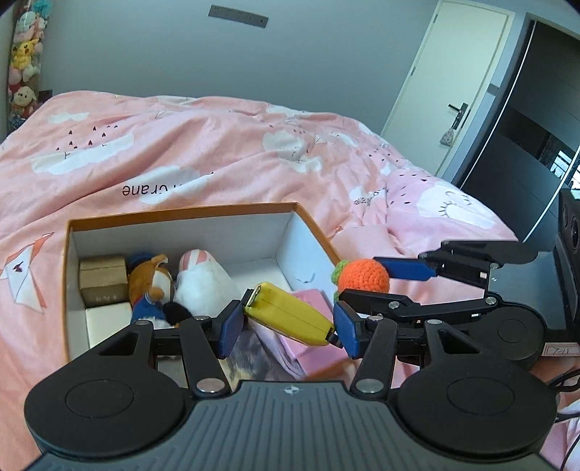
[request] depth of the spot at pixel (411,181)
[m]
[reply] about 0.591 metres
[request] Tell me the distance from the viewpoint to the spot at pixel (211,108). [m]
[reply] about 0.836 metres
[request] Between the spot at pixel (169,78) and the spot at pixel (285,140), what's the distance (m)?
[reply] about 1.427 metres
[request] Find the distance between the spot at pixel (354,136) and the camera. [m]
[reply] about 1.207 metres
